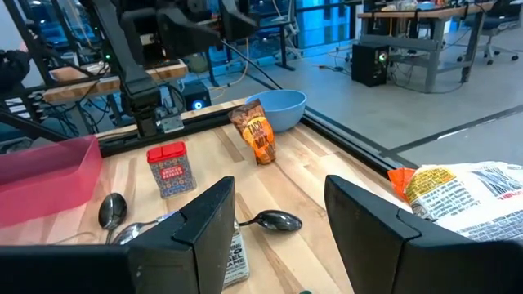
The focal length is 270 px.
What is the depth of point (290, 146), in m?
0.580
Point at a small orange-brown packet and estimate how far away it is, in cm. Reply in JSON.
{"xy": [248, 118], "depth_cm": 51.0}
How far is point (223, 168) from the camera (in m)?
0.536
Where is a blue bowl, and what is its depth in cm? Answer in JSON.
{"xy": [282, 101], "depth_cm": 70.2}
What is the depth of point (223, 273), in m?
0.088
